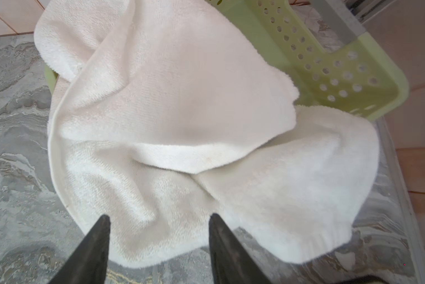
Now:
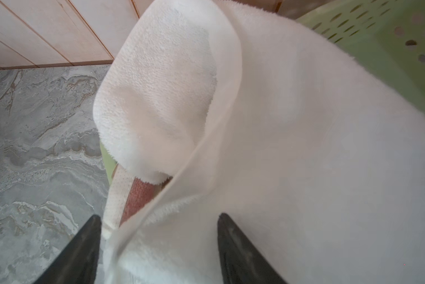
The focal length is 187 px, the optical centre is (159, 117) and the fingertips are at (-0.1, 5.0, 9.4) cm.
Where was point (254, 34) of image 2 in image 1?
out of view
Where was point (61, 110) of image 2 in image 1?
[11, 74]
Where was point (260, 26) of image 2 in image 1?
out of view
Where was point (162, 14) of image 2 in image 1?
out of view
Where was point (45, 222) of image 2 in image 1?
[2, 171]
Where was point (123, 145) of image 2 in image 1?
[57, 55]
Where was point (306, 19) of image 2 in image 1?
out of view
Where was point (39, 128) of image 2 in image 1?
out of view
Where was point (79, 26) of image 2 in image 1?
out of view
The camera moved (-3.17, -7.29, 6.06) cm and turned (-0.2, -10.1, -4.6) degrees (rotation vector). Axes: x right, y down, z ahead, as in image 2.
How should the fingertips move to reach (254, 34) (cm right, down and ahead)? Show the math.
Match in image 1: out of view, so can't triangulate
Depth by eye ≈ 10.9 cm
Right of the camera ≈ 5.6 cm
Down from the camera ≈ -4.5 cm
Offset = (right, down, depth) − fingertips = (5.6, -4.5, 10.9) − (-0.1, 5.0, 9.4) = (5.7, -9.5, 1.5) cm
Between the fingers? no
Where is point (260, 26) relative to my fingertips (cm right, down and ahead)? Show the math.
Match in image 1: out of view, so can't triangulate
Depth by eye ≈ 10.9 cm
Right of the camera ≈ 5.9 cm
Down from the camera ≈ -5.0 cm
Offset = (right, down, depth) − fingertips = (5.9, -5.0, 10.9) − (-0.1, 5.0, 9.4) = (6.0, -10.0, 1.5) cm
Between the fingers? no
